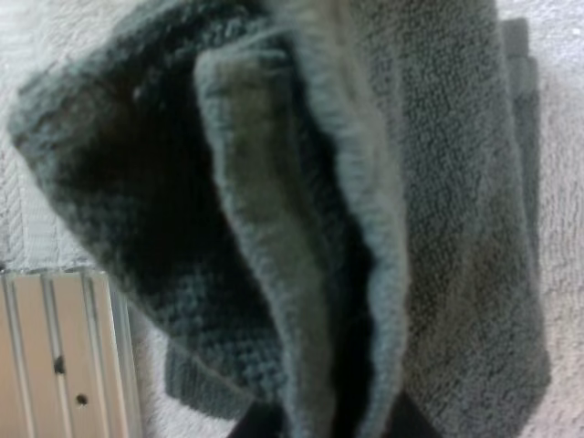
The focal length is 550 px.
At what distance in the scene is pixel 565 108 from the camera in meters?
0.210

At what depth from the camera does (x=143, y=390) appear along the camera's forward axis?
24.5 centimetres

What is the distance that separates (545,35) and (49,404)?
0.253 m

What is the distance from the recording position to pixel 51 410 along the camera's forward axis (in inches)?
9.75

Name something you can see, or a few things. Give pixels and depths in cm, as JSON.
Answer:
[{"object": "pale ribbed metal rail", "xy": [56, 356], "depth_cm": 24.1}]

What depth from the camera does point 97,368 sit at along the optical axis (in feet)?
0.791

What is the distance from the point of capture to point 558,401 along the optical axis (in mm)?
227

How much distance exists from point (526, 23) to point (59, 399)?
245mm

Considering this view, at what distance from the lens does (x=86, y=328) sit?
238mm

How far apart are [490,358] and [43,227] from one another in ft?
0.615

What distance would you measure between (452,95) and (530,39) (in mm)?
79

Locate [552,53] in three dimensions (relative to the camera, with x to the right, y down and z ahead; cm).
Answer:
(9.2, -6.5, 20.7)

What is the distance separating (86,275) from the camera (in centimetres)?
23.4

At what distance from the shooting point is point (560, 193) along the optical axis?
21.5 cm

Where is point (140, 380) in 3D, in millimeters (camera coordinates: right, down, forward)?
(-71, 66, 243)
